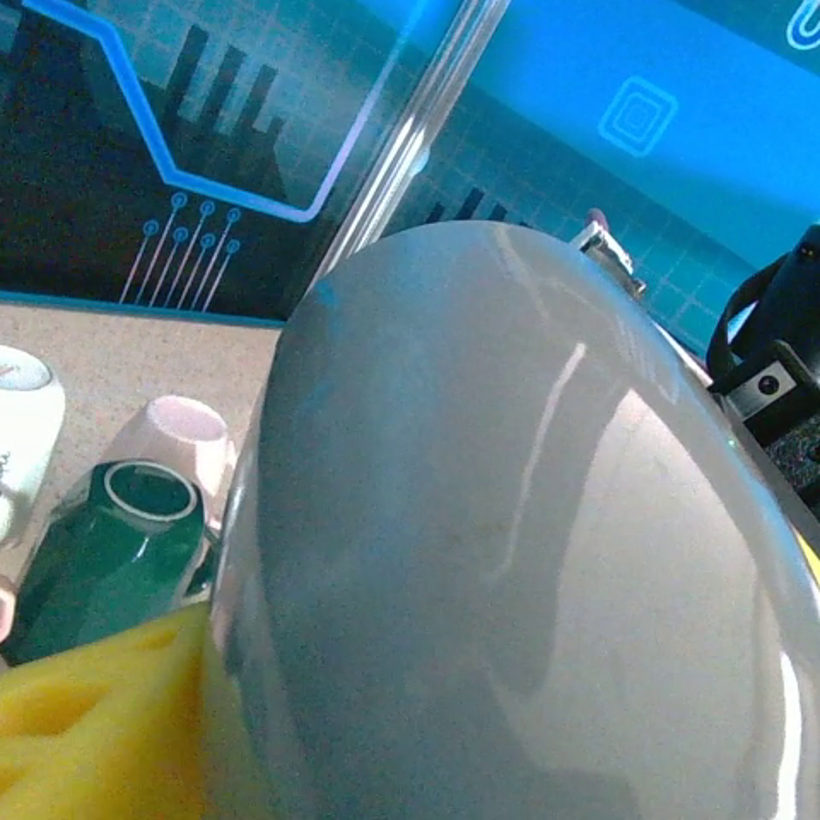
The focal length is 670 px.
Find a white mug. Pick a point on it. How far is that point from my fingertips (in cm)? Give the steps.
Where the fingertips would meet: pixel (514, 653), depth ≈ 9.3 cm
White mug: pixel (11, 393), depth ≈ 35.5 cm
Ahead = object depth - fingertip depth = 35.5 - 9.3 = 26.2 cm
Right of the fingertips ≈ -26.8 cm
Down from the fingertips ≈ -4.3 cm
Total distance = √(ahead² + right² + down²) = √(26.2² + (-26.8)² + (-4.3)²) = 37.7 cm
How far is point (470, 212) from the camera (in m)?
0.87
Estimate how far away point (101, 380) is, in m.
0.59
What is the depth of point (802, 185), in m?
0.69
